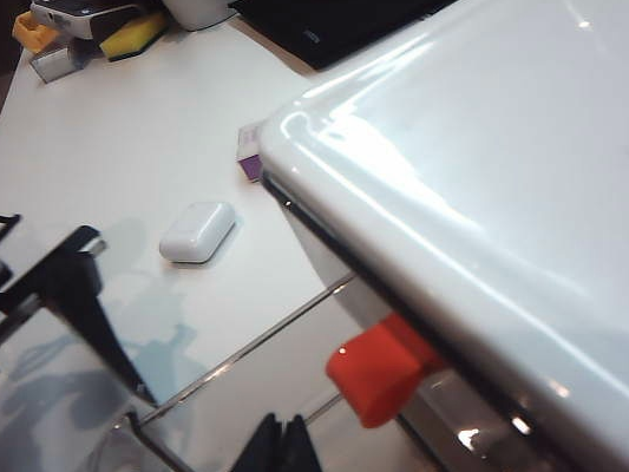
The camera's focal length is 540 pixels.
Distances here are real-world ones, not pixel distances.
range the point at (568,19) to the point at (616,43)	19 mm
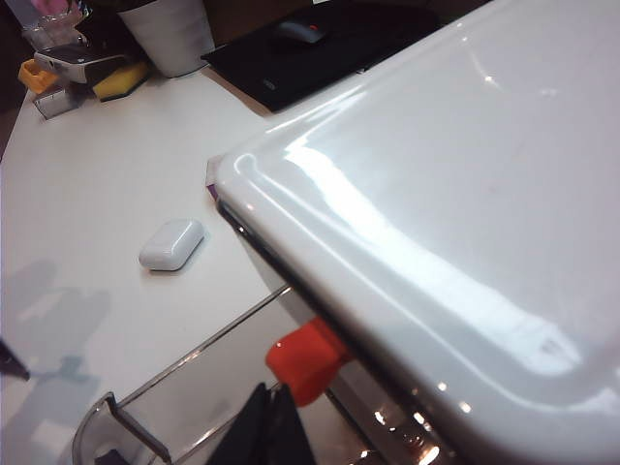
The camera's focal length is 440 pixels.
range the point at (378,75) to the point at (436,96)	33 mm
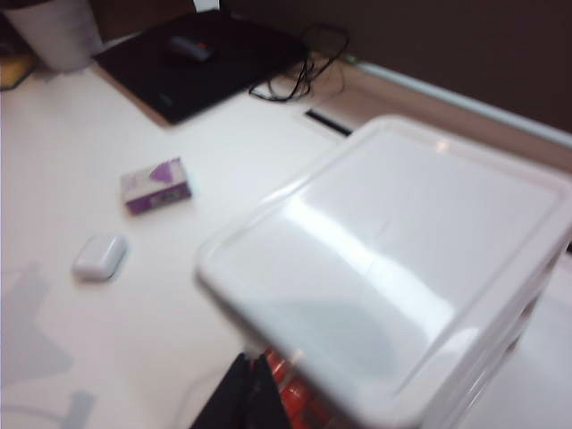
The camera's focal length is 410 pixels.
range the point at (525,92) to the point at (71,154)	603 mm
